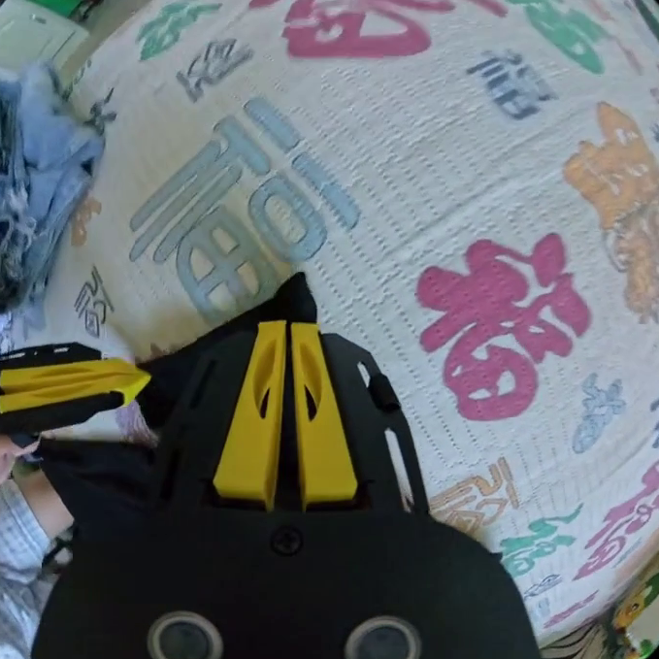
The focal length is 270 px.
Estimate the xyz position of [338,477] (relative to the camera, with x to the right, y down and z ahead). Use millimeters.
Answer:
(3, 36, 63)

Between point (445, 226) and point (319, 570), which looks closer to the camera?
point (319, 570)

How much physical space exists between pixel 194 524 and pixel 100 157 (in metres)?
0.362

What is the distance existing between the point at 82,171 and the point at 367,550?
0.383 metres

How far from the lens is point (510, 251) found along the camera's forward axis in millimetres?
159

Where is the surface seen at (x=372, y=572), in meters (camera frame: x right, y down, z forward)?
(0.010, 0.046, 0.040)

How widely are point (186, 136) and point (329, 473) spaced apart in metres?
0.258

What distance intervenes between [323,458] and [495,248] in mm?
166

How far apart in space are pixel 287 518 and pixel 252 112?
24.4 centimetres

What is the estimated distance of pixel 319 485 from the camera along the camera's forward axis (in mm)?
60

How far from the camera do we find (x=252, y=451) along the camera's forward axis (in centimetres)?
6.5

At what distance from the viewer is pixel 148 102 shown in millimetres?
180

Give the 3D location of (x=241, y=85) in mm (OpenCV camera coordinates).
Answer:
(-66, -201, 165)

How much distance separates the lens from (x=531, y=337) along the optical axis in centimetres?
16.6

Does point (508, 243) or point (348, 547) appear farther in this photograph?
point (508, 243)

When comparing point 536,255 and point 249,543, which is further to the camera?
point 536,255

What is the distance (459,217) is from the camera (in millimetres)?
151

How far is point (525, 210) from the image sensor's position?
0.152m

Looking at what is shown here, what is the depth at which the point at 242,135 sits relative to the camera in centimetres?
17.4

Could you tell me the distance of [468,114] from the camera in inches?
5.67

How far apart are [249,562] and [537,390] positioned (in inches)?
8.36
